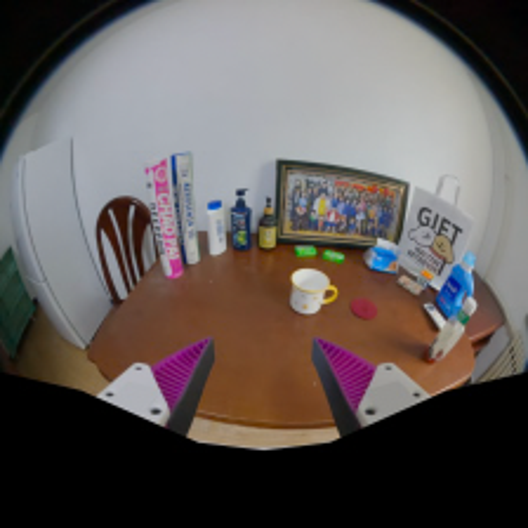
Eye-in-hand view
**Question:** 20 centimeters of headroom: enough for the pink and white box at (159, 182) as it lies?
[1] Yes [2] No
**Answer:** 2

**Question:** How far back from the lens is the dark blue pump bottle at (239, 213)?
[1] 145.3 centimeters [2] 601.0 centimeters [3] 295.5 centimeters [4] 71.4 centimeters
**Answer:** 4

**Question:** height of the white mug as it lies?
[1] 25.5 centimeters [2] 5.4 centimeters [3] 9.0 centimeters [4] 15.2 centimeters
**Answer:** 3

